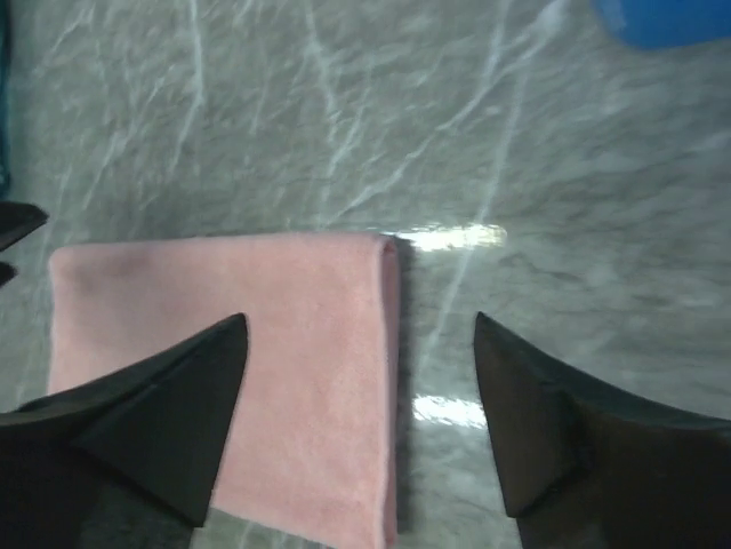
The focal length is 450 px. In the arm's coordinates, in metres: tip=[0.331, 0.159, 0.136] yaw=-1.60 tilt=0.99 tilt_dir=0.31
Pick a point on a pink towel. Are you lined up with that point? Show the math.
Pink towel: pixel (308, 471)
Going straight down, the gripper lands at: (465, 310)
Gap right in the picture ≈ -0.097 m
Gap up in the picture ≈ -0.103 m
Picture right, in the arm's axes = (cos(yaw), sin(yaw)) = (cos(-1.60), sin(-1.60)) = (-0.029, -1.000)
Picture up, in the arm's axes = (-sin(yaw), cos(yaw)) = (1.000, -0.029)
Move = gap right × picture right + gap up × picture up = -0.097 × (-0.029, -1.000) + (-0.103) × (1.000, -0.029) = (-0.100, 0.100) m
Target = tip + move = (0.331, 0.159) + (-0.100, 0.100) = (0.231, 0.259) m
Distance to move = √((-0.100)² + 0.100²) = 0.141 m
Lined up (within 0.02 m)? 0.141 ≥ 0.02, so no
